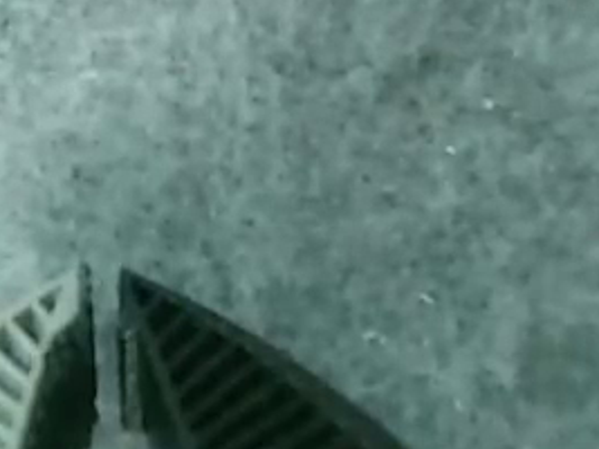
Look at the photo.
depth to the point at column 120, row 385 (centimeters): 12.5
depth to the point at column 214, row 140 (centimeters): 12.6
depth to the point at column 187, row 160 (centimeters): 12.5
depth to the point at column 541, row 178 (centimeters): 13.3
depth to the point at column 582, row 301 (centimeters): 13.5
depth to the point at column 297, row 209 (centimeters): 12.8
